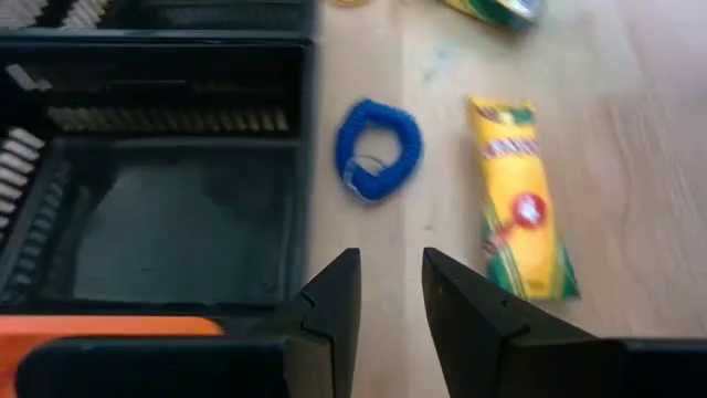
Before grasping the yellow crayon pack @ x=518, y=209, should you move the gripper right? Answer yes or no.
Yes.

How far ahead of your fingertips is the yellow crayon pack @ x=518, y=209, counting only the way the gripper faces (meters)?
It's 0.040 m.

